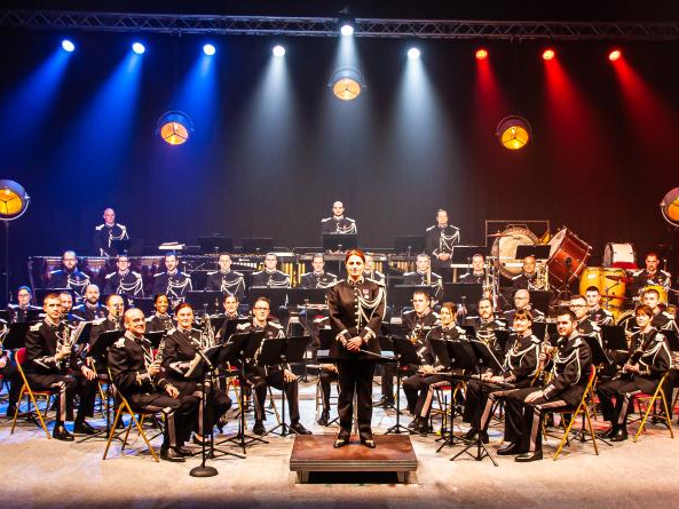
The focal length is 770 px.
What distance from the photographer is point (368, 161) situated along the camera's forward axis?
16.8 meters

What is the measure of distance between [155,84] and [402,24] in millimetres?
5417

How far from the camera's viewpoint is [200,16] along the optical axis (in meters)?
14.7

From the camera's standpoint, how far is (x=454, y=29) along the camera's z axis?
614 inches

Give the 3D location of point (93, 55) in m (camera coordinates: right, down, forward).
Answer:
(-5.20, -4.22, 16.49)

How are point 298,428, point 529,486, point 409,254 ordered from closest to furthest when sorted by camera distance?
point 529,486 < point 298,428 < point 409,254

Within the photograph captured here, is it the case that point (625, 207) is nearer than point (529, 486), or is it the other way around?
point (529, 486)

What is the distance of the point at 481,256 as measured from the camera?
44.5 ft

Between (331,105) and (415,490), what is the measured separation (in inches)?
437

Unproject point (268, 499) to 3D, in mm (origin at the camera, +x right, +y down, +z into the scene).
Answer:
(-636, 2201, 6927)

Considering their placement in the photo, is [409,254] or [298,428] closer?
[298,428]

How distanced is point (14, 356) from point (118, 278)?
15.8 feet

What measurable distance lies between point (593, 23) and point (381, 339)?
27.7 ft

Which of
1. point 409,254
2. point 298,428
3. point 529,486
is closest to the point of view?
point 529,486

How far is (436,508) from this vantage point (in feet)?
21.8

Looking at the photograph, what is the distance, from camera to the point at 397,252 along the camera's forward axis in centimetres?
1473

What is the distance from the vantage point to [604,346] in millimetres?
9622

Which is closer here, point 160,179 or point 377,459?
point 377,459

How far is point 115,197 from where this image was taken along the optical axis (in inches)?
658

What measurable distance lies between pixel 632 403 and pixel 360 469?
13.9 ft

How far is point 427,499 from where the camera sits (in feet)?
22.6

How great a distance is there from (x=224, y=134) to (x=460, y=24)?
5.51 meters

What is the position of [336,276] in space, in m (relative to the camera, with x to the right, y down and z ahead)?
(-0.06, 0.41, 14.46)
